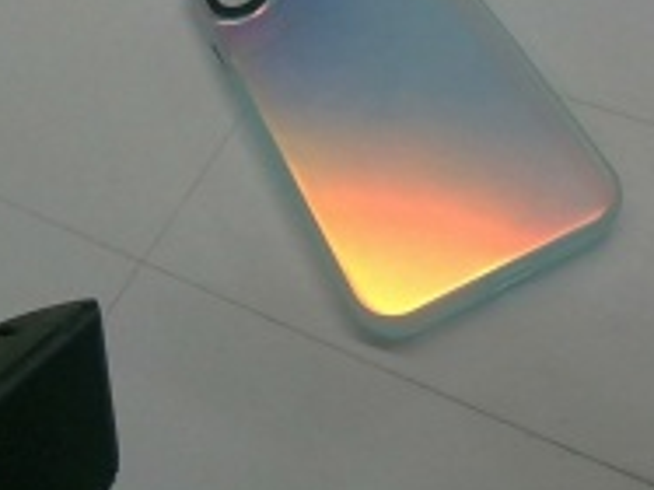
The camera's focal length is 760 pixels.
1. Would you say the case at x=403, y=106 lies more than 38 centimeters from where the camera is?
no
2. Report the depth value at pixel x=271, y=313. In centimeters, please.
19.9 centimeters
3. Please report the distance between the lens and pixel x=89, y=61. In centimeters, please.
25.3 centimeters
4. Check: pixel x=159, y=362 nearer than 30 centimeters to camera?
yes
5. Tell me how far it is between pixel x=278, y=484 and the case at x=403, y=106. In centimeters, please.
11.0 centimeters
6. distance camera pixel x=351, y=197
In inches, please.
8.2 inches
